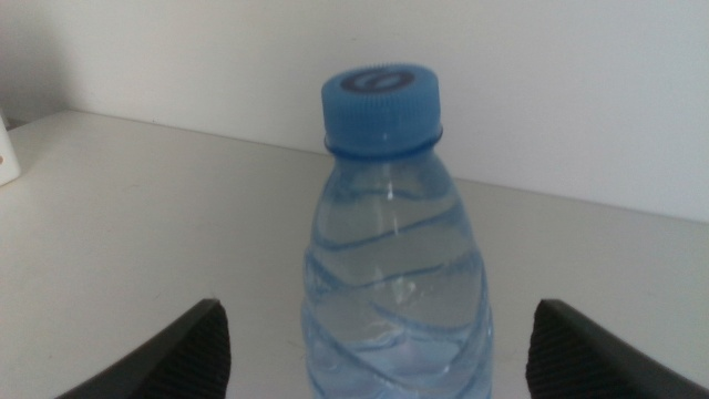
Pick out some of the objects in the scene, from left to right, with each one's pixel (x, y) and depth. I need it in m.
white plastic object: [9, 164], 0.488 m
clear plastic water bottle: [435, 351], 0.262 m

